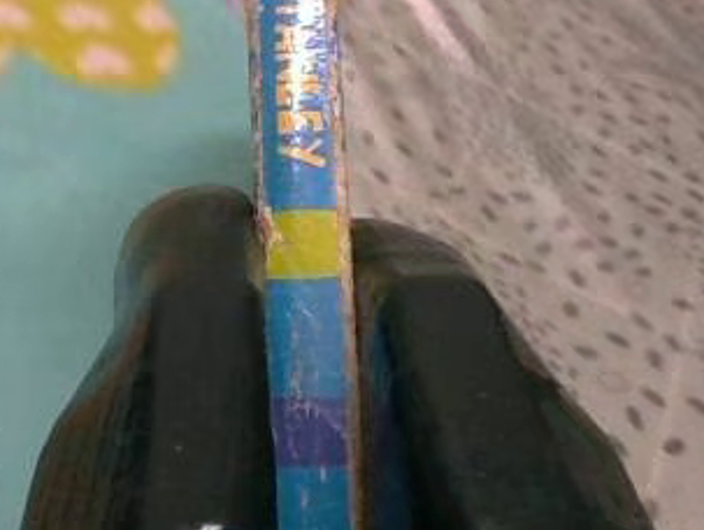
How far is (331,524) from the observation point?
67mm

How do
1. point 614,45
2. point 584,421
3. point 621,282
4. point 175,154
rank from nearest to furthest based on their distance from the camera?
point 584,421 < point 175,154 < point 621,282 < point 614,45

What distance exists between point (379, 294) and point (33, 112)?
0.811ft

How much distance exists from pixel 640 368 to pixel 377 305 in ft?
0.858

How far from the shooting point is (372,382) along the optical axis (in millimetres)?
71

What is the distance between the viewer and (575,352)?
0.313 meters

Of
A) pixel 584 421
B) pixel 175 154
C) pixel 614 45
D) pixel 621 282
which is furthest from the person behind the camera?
pixel 614 45

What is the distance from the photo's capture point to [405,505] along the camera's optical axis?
0.212ft

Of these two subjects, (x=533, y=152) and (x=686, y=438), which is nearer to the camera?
(x=686, y=438)

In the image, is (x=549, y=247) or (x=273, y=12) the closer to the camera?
(x=273, y=12)

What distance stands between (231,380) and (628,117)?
15.63 inches

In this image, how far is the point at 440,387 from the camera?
0.066 metres

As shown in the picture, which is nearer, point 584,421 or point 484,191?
point 584,421

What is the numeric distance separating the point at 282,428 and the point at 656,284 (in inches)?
12.03

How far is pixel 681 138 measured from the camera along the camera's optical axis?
43.4 cm

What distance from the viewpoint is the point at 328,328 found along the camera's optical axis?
2.84 inches

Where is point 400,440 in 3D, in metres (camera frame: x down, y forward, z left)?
(0.012, 0.066, -0.003)

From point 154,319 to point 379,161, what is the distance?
0.930 feet

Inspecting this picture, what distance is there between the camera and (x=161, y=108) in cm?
31.7

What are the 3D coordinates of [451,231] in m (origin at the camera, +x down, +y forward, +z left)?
(-0.012, 0.334, -0.034)

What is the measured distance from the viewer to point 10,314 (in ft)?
0.756

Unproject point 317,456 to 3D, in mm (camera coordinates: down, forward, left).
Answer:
(13, 69, 3)
